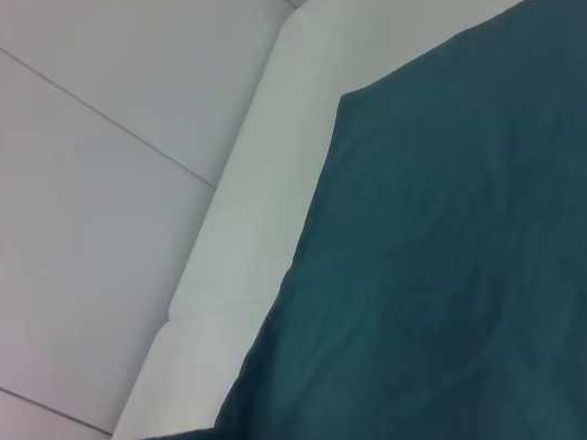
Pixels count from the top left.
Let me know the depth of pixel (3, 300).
80.0 centimeters
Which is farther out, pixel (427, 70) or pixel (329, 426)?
Pixel (427, 70)
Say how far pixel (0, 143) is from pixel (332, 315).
49.9 centimeters
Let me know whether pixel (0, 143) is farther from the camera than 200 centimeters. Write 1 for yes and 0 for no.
0
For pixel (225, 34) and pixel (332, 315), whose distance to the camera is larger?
Pixel (225, 34)
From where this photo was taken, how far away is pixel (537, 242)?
43.9 centimeters
